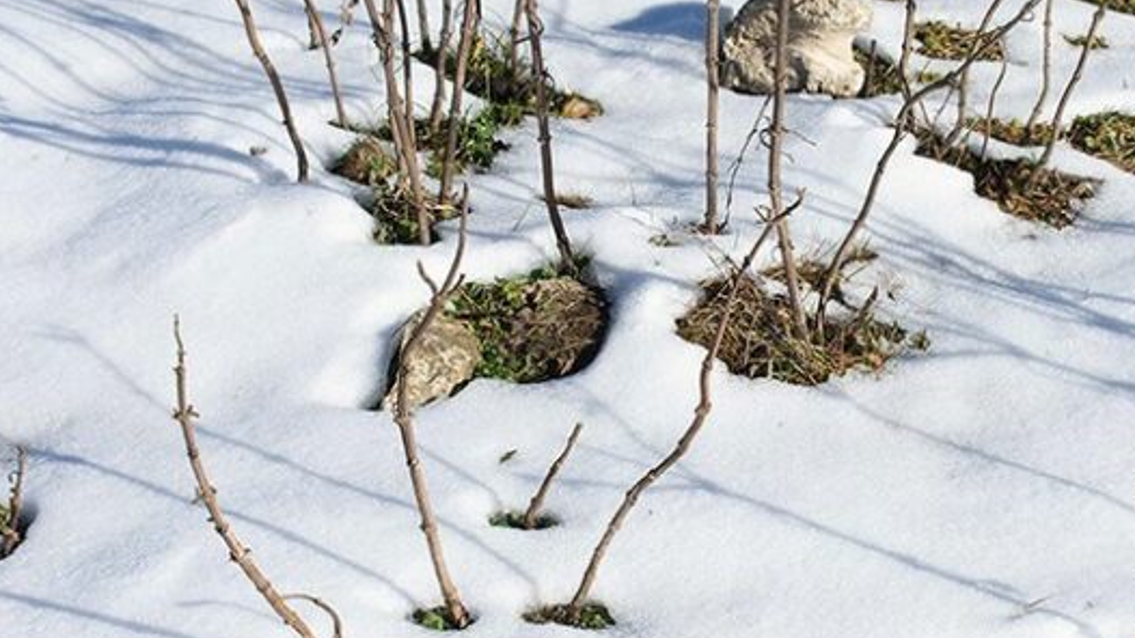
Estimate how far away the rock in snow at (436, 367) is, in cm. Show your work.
Edge pixels: (392, 360), (480, 360)
Actual size ≈ 21.9 cm
Size in pixels = 480 - 392 = 88 px
Focal length ≈ 1570 px
Depth = focal length · actual size / size in pixels = 1570 · 21.9 / 88 = 390.7 cm
